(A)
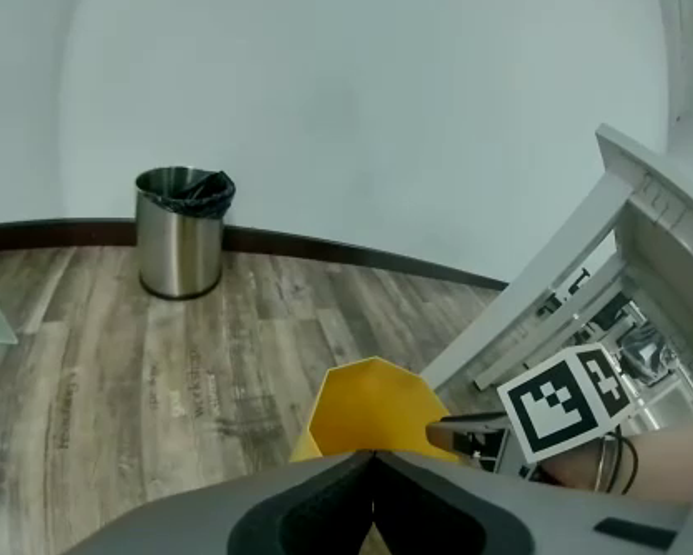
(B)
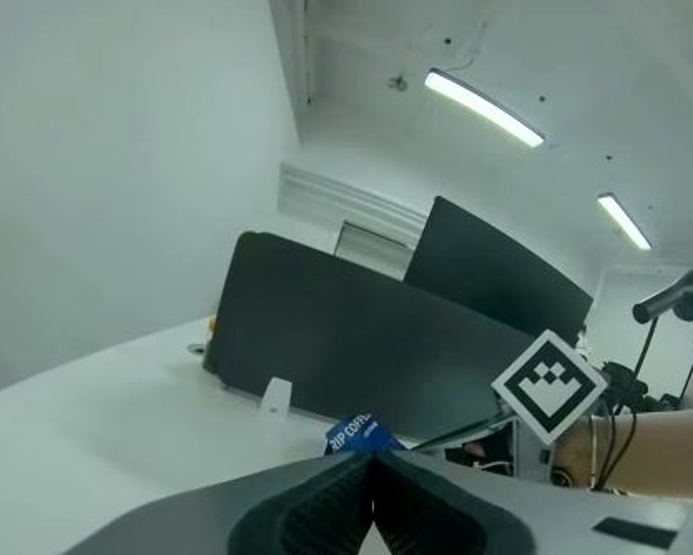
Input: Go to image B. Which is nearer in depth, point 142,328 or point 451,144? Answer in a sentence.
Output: That's point 142,328.
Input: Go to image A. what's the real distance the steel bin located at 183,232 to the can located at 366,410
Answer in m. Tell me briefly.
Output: Around 0.566 m, point to point.
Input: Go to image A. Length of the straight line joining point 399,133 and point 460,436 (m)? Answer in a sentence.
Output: It's about 0.931 m.
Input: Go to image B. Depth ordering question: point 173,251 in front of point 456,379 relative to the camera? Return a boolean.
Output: False
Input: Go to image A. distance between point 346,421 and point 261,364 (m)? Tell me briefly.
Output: Looks like 0.278 m.
